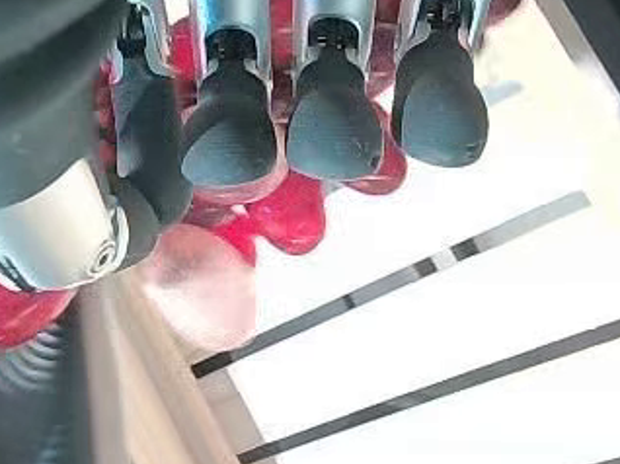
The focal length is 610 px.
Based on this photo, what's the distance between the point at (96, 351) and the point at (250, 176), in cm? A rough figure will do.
My estimate is 9 centimeters.
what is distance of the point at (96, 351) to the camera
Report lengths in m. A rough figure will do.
0.18 meters.
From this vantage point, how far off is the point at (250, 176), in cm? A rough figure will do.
Estimated at 12 centimeters.
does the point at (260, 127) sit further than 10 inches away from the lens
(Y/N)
N
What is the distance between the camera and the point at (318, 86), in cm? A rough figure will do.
12 centimeters, roughly.
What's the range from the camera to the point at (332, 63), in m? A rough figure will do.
I'd say 0.13 meters.
